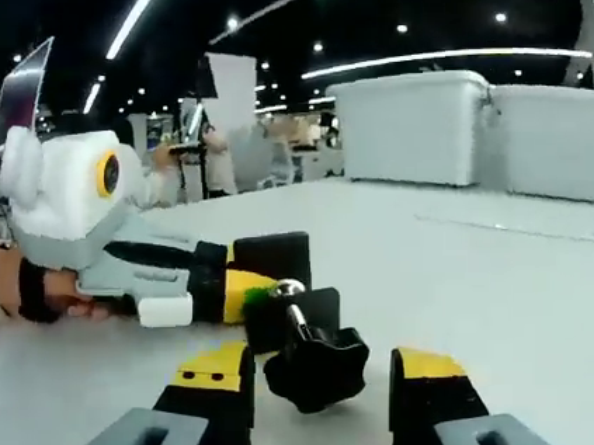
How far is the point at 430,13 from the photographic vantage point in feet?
9.761

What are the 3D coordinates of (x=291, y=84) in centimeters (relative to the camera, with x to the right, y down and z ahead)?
(-13.0, -234.5, 469.0)

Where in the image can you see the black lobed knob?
(313,362)

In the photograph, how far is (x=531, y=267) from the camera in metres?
0.206

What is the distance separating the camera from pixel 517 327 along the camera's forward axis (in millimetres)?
136

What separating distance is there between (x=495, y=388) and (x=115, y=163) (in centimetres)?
23.1

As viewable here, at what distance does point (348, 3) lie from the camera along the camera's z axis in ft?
10.062

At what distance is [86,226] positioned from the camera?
0.123 meters

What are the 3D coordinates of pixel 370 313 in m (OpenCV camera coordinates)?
(0.047, 0.060, 0.184)

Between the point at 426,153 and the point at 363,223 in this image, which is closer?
the point at 363,223

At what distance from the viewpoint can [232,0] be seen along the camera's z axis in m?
2.825

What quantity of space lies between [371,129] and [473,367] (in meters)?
0.697

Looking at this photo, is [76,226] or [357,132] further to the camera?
[357,132]

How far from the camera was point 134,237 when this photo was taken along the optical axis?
6.94 inches

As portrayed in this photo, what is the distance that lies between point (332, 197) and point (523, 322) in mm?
493

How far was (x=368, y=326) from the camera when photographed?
0.170 meters

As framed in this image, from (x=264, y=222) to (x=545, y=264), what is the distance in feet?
1.201

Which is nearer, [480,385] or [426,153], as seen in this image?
[480,385]
